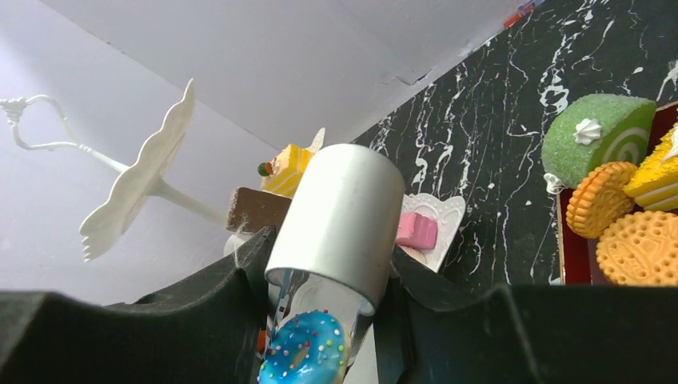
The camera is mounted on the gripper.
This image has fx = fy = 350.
### Range to point (x=372, y=82)?
0.628m

### Estimate the camera's range to point (x=520, y=234).
0.272m

### what depth is point (x=113, y=239) at
0.273m

### i need the depth for point (x=20, y=190)
0.569m

### Need depth of point (x=359, y=194) from the camera.
0.099m

### Which is further into the scene, point (x=391, y=361) or point (x=469, y=189)?
point (x=469, y=189)

### How much is the distance from point (x=391, y=361) to point (x=20, y=190)?
0.724m

